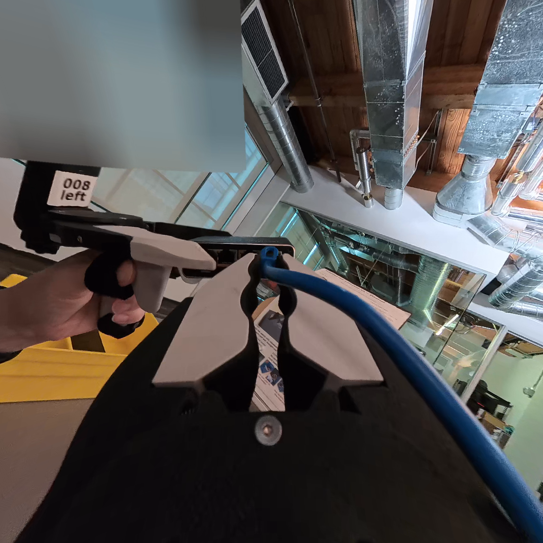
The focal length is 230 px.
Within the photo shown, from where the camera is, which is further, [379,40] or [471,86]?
[471,86]

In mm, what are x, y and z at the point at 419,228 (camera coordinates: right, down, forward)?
(1768, -507, 2715)

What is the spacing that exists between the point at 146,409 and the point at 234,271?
2.59 inches

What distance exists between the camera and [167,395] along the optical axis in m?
0.061

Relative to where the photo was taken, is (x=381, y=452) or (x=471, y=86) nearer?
(x=381, y=452)

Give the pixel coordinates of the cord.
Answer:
(381,323)

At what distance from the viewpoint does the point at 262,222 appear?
371.7cm

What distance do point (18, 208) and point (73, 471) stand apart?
9.08 inches

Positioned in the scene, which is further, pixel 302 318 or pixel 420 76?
pixel 420 76

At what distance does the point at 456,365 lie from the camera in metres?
4.190

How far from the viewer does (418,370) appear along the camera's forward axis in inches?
2.42

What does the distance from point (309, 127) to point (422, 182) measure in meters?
1.829

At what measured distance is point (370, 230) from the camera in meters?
2.983

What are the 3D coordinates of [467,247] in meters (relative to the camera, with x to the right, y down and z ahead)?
(2.092, -0.257, 2.426)

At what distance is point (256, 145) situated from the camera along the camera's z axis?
3513 mm

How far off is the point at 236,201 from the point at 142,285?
3.810 meters

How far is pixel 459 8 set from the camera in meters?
1.622

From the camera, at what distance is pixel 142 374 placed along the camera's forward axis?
66mm
